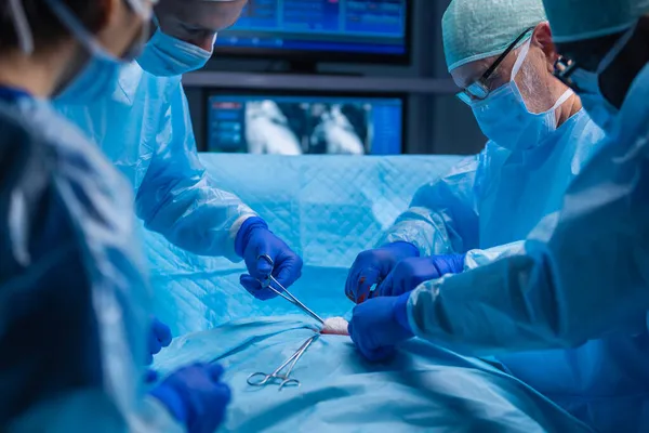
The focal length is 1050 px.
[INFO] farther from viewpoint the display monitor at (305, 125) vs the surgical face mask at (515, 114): display monitor
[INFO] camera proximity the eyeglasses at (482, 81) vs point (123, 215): point (123, 215)
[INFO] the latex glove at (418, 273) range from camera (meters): 1.43
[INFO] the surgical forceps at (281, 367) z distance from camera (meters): 1.35
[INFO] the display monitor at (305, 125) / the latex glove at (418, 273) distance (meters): 1.21
